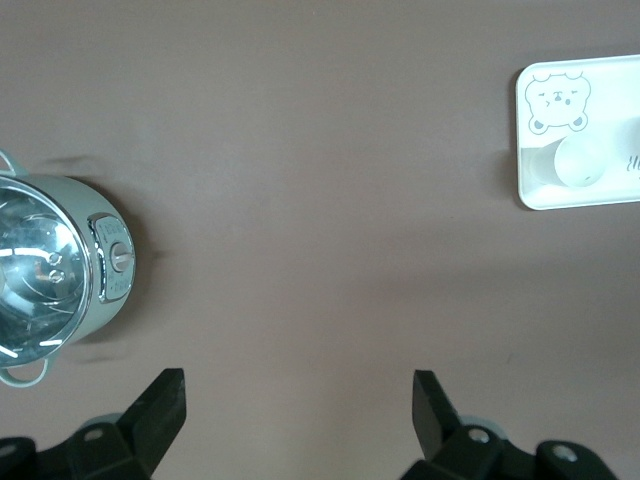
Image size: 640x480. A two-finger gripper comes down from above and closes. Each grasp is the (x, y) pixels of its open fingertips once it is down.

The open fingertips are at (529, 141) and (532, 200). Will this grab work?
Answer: No

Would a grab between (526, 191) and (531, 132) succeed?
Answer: No

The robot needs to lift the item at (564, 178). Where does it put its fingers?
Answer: [[566, 131], [570, 194]]

